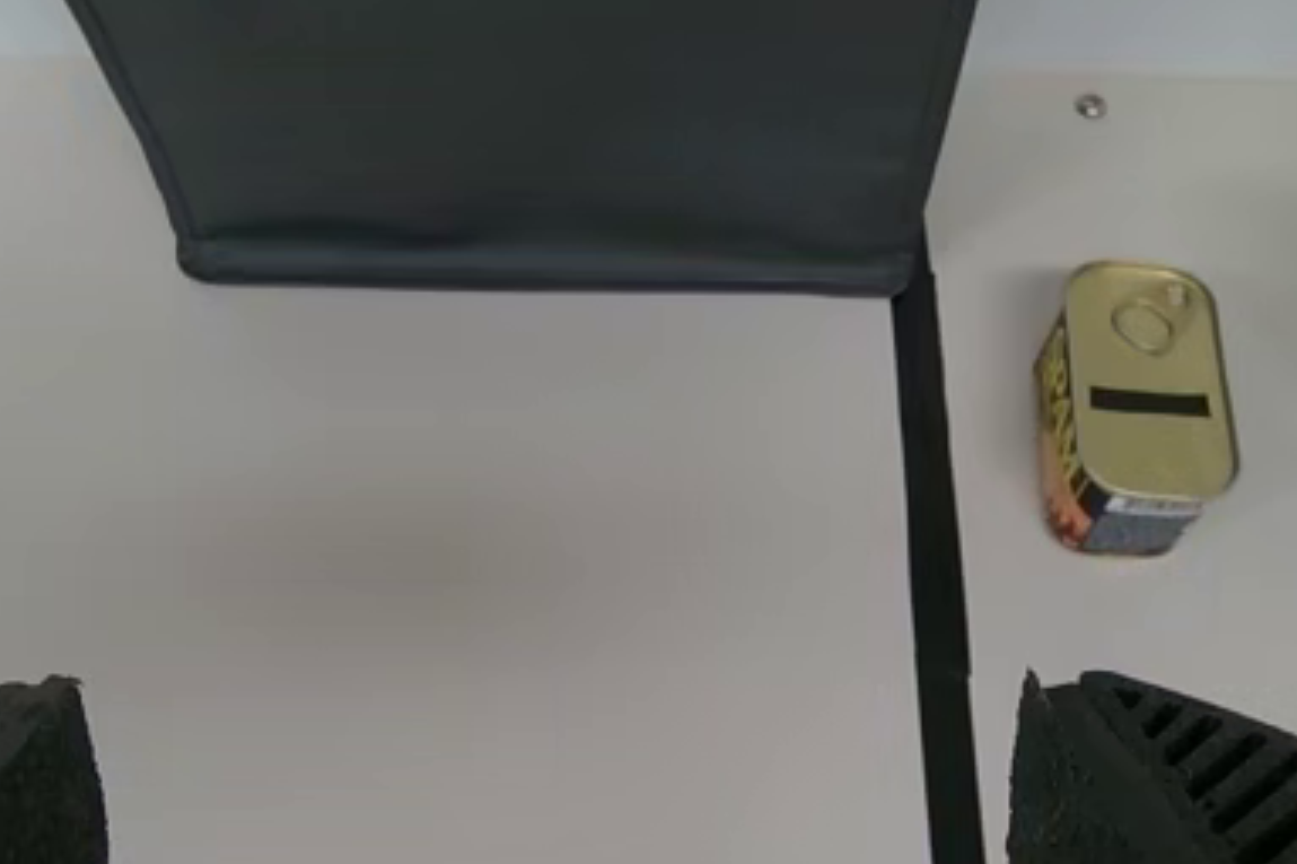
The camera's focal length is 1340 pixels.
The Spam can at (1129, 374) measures 6.4 cm across.
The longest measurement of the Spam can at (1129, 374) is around 11.0 cm.
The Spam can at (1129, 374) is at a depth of 47.5 cm.
